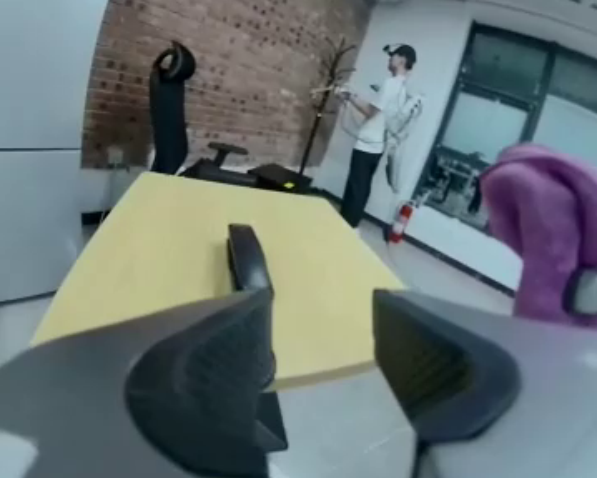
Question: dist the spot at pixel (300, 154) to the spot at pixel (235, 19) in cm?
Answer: 152cm

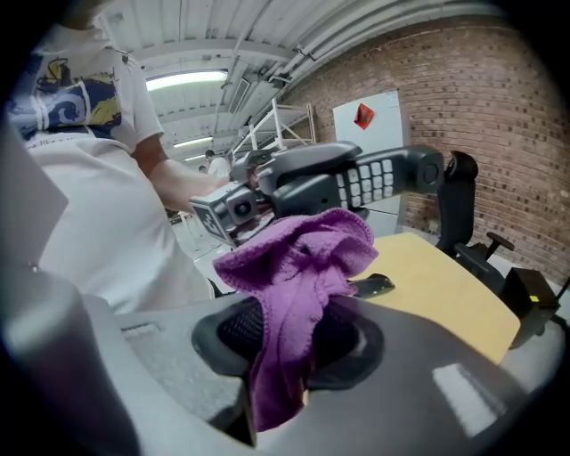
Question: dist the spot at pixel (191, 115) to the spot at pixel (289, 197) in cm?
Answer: 358cm

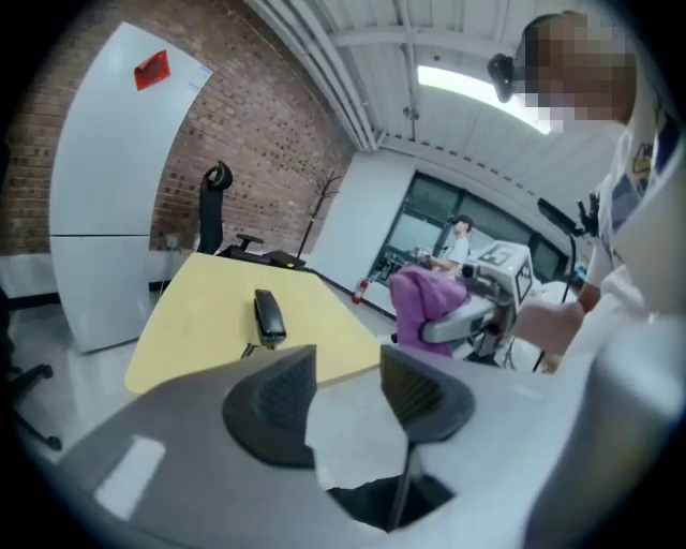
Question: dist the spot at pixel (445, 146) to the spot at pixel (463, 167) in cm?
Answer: 43cm

